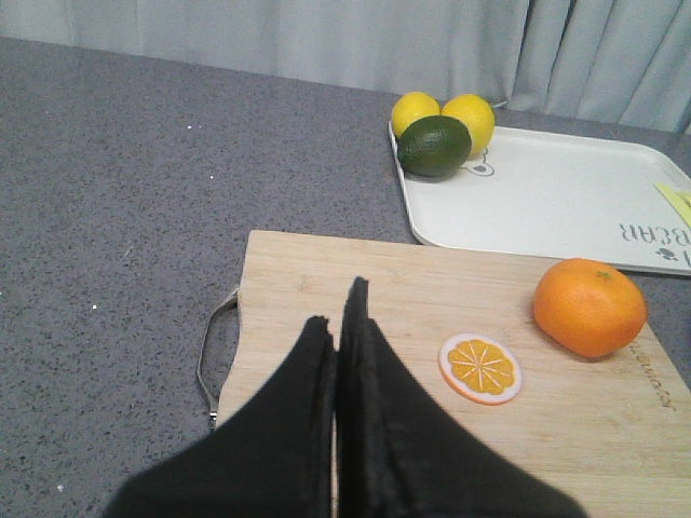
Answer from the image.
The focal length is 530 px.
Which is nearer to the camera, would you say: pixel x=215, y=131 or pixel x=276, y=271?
Pixel x=276, y=271.
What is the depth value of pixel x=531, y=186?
60.4 centimeters.
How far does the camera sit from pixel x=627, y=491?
31.3 centimeters.
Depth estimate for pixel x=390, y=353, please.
10.3 centimeters.
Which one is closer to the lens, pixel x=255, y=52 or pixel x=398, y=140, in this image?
Pixel x=398, y=140.
